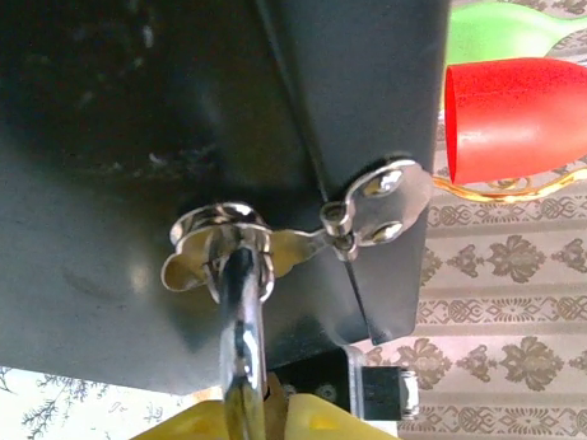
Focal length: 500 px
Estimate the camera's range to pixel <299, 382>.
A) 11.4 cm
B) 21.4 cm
B
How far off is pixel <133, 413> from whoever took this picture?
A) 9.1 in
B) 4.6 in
A
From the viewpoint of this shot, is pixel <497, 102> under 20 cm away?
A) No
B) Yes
A
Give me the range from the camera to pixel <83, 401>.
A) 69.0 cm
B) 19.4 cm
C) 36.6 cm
B
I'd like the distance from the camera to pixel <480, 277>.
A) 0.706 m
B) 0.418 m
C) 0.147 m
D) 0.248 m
A
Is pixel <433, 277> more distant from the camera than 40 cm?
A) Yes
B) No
A
